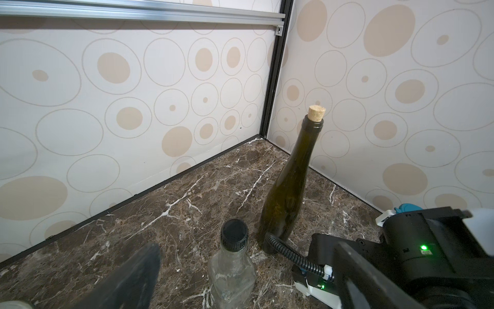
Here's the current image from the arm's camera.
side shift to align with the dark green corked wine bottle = right by 0.079 m
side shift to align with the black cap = left by 0.010 m
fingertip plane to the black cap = 0.056 m
